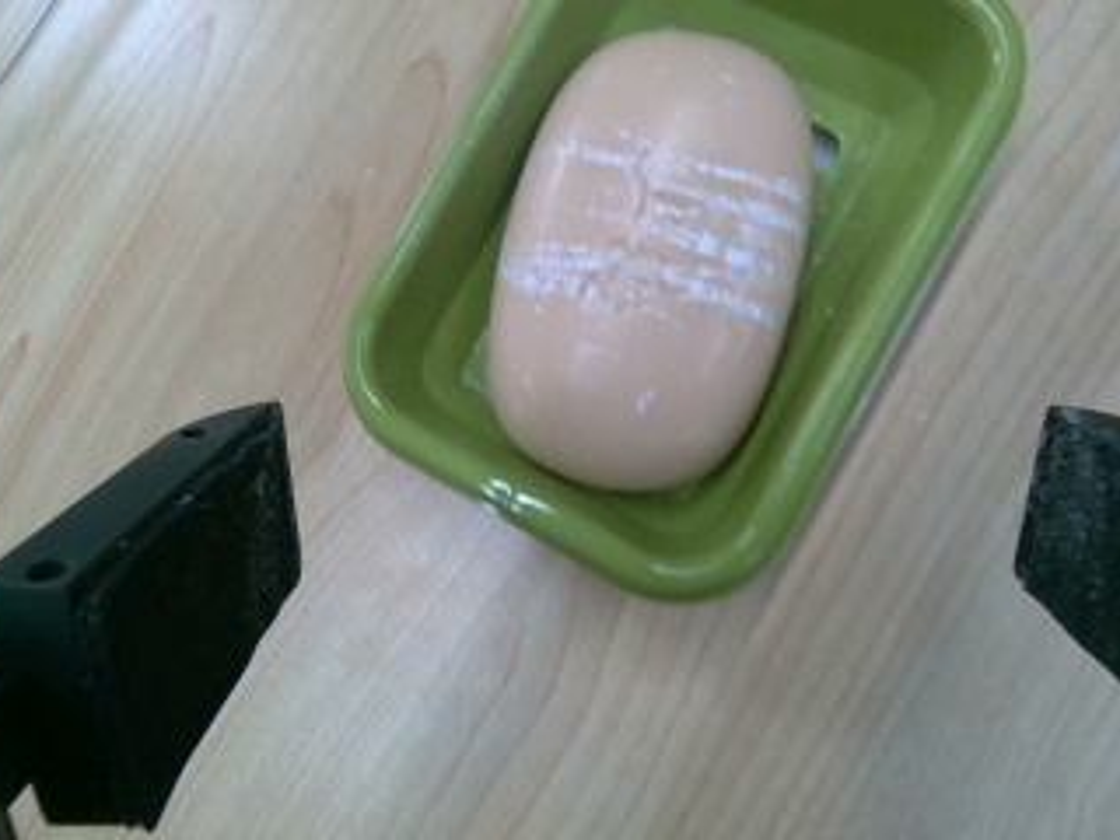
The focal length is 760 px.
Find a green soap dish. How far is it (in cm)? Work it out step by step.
Position in the image: (904, 68)
Opposite edges: (471, 110), (897, 339)
Span in pixels = sqrt((897 - 471)^2 + (339 - 110)^2) = 484 px
True span: about 9.3 cm
Depth = focal length * true span / span in pixels = 760 * 9.3 / 484 = 14.6 cm
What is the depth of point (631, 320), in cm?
13.7
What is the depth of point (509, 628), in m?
0.172
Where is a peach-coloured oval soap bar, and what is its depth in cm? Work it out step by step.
Position in the image: (652, 250)
Opposite edges: (507, 224), (793, 295)
Span in pixels = sqrt((793 - 507)^2 + (295 - 224)^2) = 295 px
True span: about 5.6 cm
Depth = focal length * true span / span in pixels = 760 * 5.6 / 295 = 14.4 cm
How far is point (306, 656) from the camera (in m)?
0.179
